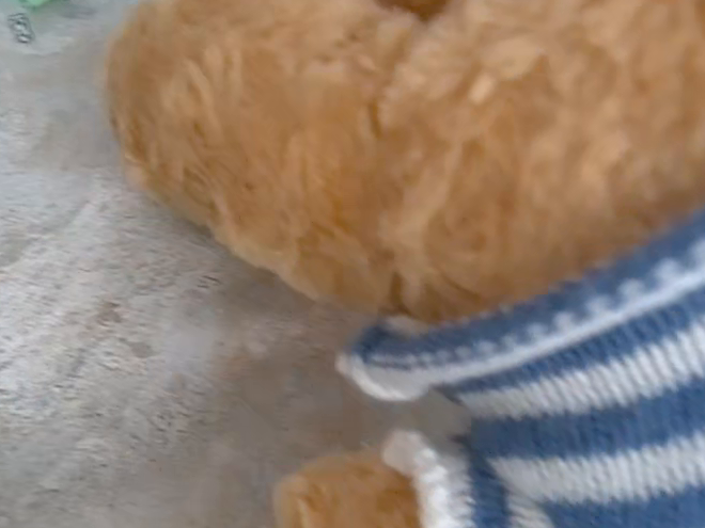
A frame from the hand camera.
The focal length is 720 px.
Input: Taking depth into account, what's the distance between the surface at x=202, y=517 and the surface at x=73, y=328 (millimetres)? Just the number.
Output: 60
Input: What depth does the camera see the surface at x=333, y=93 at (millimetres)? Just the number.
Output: 137
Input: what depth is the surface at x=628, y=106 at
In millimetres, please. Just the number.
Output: 108
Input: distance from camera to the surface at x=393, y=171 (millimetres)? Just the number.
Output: 128
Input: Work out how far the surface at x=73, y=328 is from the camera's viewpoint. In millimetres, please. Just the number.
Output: 196
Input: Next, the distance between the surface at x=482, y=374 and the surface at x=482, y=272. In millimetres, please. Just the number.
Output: 17
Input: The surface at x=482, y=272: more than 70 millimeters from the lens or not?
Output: Yes.
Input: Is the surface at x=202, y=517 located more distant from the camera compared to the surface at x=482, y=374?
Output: Yes.
